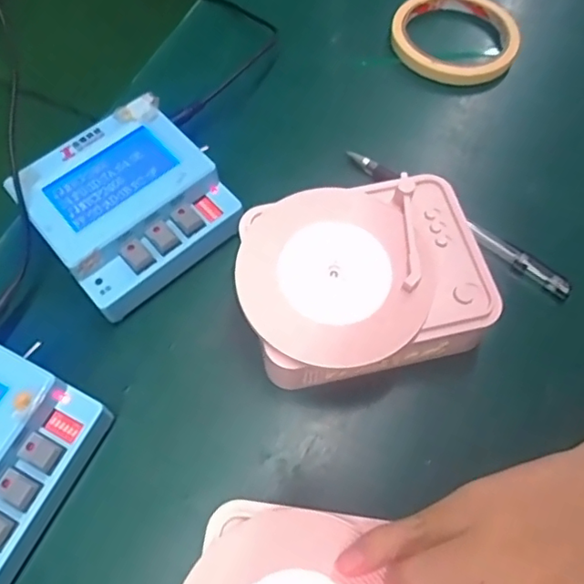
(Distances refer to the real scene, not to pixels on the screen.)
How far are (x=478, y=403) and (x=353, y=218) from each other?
136 millimetres

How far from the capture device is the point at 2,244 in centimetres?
35.1

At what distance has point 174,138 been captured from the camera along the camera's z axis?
335 mm

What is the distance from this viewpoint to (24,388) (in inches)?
10.68

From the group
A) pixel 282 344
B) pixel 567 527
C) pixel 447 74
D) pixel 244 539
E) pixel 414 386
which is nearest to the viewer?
pixel 567 527

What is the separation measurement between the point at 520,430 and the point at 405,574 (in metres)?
0.16

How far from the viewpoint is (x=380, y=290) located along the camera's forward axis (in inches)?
11.53

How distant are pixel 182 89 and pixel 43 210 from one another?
0.733 feet

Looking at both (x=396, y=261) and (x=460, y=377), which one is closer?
(x=396, y=261)

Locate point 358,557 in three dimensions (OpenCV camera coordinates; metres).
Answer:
(0.025, 0.100, 0.229)

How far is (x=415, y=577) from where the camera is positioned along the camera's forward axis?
0.21 meters

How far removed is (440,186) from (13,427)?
0.25 metres

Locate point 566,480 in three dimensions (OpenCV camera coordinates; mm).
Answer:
(105, 71, 228)

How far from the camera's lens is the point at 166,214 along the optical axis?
1.066 feet

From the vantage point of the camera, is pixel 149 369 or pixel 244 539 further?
pixel 149 369

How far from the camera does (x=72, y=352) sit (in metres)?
0.33

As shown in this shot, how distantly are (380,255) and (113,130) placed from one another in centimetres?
17.8

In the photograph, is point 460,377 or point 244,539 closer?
point 244,539

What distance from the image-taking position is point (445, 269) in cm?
30.7

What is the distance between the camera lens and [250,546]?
0.821 ft

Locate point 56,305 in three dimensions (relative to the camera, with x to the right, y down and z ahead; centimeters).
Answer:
(-13.8, 0.7, 33.3)

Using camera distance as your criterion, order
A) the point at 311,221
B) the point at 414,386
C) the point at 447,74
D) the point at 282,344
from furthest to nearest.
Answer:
the point at 447,74 → the point at 414,386 → the point at 311,221 → the point at 282,344
